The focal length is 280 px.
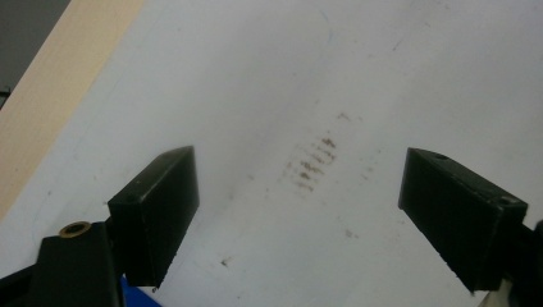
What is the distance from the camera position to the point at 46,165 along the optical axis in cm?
32.7

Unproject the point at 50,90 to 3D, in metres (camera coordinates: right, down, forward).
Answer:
(-0.277, -0.080, 0.345)

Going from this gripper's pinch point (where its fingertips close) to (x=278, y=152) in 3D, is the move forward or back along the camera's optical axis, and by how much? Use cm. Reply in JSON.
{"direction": "forward", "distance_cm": 19.6}

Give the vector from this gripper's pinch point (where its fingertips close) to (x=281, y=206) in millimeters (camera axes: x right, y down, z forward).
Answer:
(1, 51, 196)

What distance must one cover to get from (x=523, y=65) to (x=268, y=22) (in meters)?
0.277

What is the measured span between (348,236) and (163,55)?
292 mm

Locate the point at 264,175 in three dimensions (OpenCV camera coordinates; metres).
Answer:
(-0.008, 0.025, 0.311)

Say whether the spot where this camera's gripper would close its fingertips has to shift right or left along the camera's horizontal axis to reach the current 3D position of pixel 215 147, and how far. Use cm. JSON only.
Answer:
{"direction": "left", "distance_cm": 7.3}

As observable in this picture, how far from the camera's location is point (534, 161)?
0.961ft

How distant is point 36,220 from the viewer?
0.328 m

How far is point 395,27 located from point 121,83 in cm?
31.5

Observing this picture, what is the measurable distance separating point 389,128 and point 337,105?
62 millimetres

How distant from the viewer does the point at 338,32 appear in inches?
12.01

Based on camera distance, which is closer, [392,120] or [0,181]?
[392,120]

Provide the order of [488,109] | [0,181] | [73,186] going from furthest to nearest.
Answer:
[0,181], [73,186], [488,109]

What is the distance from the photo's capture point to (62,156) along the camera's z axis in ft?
1.068

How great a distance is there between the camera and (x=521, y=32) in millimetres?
293

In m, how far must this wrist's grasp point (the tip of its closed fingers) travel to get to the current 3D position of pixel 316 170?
0.198

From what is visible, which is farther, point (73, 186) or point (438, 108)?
point (73, 186)

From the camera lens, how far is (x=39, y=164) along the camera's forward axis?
1.074ft

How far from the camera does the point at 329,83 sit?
306 mm

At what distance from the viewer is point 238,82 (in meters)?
0.312

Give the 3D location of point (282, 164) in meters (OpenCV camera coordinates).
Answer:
(0.012, 0.012, 0.310)

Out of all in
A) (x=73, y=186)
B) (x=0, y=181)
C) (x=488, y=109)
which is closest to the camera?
(x=488, y=109)

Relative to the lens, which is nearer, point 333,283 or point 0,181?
point 333,283

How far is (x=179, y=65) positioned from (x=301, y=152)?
0.170m

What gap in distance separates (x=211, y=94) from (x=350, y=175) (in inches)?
7.05
